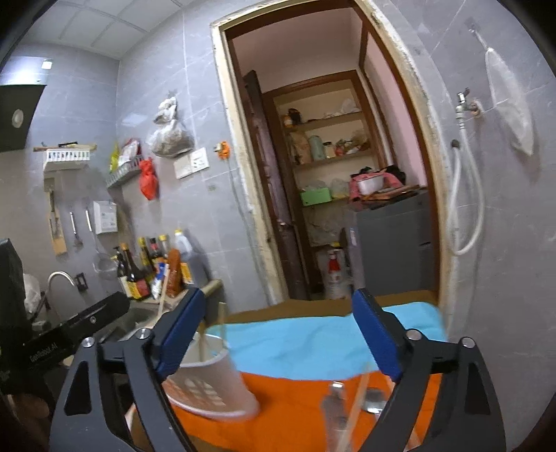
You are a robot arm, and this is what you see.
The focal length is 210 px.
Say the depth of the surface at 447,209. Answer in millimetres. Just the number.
579
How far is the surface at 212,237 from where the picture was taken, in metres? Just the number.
0.848
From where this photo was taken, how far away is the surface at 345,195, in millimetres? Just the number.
1844
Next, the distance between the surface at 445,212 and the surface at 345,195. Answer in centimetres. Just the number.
128.1
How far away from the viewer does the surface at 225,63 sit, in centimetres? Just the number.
67.7
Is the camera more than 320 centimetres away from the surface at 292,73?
Nope.
